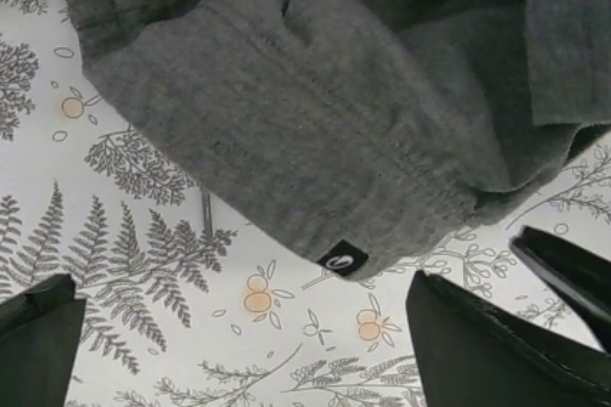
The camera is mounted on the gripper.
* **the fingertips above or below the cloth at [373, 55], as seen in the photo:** Below.
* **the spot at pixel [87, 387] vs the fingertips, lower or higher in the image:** Lower.
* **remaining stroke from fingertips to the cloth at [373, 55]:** 55 mm.
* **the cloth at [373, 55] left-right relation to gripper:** Right.
